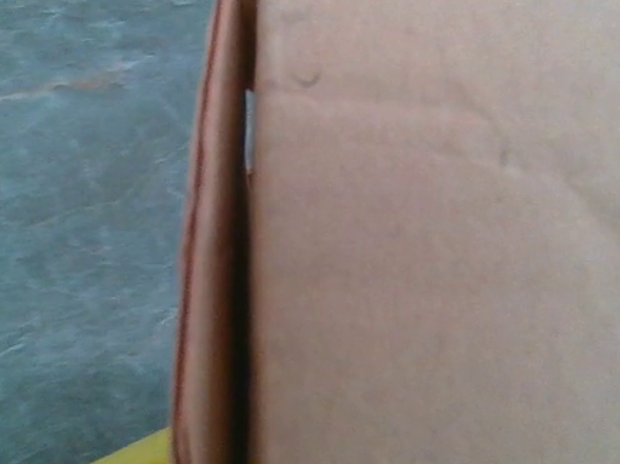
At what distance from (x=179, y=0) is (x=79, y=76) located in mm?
69

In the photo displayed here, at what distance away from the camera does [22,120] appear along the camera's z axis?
207mm

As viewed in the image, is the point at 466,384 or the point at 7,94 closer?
the point at 466,384

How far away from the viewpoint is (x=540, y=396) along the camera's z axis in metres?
0.04

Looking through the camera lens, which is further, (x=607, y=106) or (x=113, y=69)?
(x=113, y=69)

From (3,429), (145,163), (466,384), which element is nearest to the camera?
(466,384)

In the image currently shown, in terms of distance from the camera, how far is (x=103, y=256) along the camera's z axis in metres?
0.21

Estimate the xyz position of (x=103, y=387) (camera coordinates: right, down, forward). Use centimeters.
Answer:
(-7.3, 5.5, 19.4)

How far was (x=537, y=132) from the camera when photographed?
0.136 feet

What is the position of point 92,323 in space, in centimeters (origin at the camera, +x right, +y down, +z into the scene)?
(-7.9, 3.3, 19.8)

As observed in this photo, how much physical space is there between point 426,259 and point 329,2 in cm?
2.1

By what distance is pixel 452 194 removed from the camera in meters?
0.04

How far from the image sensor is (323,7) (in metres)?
0.04

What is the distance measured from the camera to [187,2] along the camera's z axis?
0.867 feet

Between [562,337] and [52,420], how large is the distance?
18.6cm

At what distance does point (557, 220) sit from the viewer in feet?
0.13

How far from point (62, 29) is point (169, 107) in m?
0.06

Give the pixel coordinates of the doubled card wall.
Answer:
(215,293)
